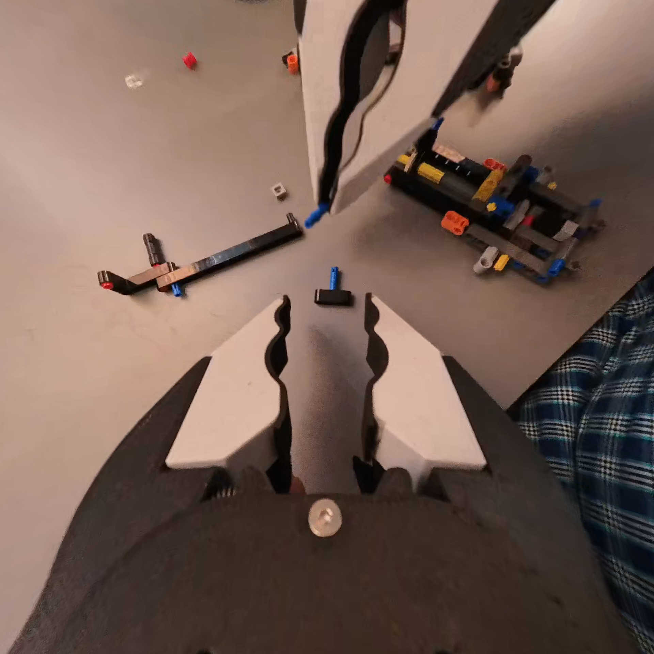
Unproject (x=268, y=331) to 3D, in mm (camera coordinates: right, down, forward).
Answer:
(-22, 2, 105)

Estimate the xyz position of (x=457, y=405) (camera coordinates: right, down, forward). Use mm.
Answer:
(36, 21, 75)

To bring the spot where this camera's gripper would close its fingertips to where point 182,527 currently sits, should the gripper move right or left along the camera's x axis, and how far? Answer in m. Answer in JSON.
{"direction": "left", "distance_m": 0.025}

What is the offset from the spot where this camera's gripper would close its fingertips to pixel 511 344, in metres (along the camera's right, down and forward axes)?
(0.110, 0.026, 0.011)

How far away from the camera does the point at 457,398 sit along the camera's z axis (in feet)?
0.254

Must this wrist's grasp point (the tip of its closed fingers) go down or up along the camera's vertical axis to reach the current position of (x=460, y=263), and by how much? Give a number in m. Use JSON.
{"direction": "up", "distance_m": 0.025}

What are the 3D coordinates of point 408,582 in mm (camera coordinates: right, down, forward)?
(12, 39, 42)

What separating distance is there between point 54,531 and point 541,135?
0.398 metres

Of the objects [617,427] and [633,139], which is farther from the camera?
[633,139]

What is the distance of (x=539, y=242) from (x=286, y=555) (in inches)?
7.74

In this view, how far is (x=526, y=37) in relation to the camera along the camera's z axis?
0.204 metres

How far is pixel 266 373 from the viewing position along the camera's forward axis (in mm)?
85

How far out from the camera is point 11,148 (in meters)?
0.220

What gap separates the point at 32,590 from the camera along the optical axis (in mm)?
156

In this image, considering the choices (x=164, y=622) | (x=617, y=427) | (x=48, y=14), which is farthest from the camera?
(x=48, y=14)

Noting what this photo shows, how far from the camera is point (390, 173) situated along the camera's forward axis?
0.181 metres

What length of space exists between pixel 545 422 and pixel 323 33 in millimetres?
214

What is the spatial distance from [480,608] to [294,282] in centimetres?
16.4

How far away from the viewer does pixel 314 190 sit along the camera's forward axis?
144 mm

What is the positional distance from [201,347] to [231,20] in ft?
0.898

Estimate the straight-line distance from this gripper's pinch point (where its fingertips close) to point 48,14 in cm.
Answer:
37.7

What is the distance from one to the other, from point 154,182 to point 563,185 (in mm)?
285

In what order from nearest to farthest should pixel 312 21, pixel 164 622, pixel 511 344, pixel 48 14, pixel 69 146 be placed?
1. pixel 164 622
2. pixel 312 21
3. pixel 511 344
4. pixel 69 146
5. pixel 48 14

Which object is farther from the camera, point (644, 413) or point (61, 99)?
point (61, 99)

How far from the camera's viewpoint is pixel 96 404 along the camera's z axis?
0.573 ft

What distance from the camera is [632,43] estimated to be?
19.5cm
